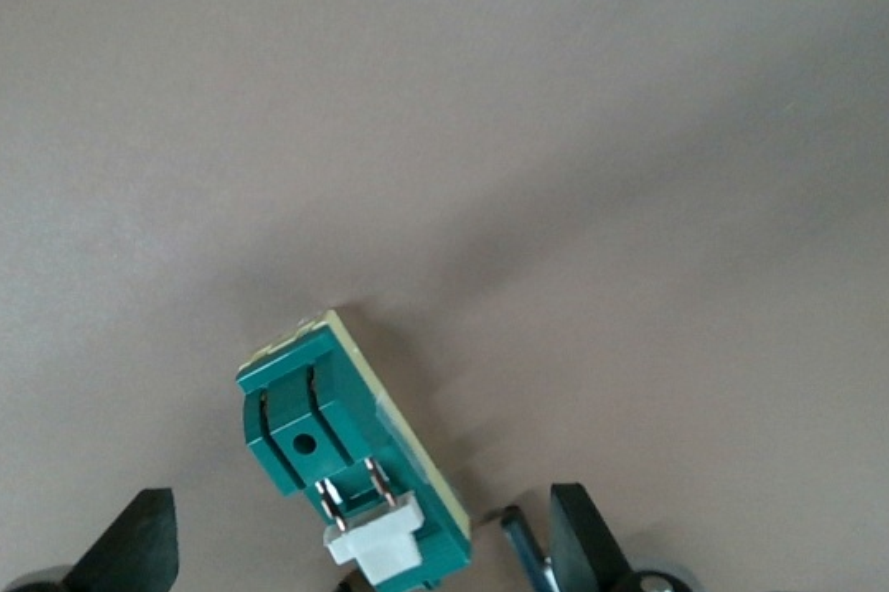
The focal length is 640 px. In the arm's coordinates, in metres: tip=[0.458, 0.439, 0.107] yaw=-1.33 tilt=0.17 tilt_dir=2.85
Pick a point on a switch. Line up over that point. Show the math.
Switch: at (345, 479)
Spot straight below the gripper: (401, 337)
Error right in the image ≈ -0.019 m
Error up in the image ≈ -0.046 m
Image right, in the arm's axes = (cos(yaw), sin(yaw)) = (cos(-1.33), sin(-1.33)) = (0.238, -0.971)
Image up, in the arm's axes = (-sin(yaw), cos(yaw)) = (0.971, 0.238)
Move = error right · image right + error up · image up = -0.019 · (0.238, -0.971) + (-0.046) · (0.971, 0.238) = (-0.049, 0.008) m
Goal = tip + move = (0.458, 0.439) + (-0.049, 0.008) = (0.409, 0.447) m
Distance to move = √((-0.049)² + 0.008²) = 0.050 m
Lined up before the move (within 0.02 m)? 0.050 ≥ 0.02, so no
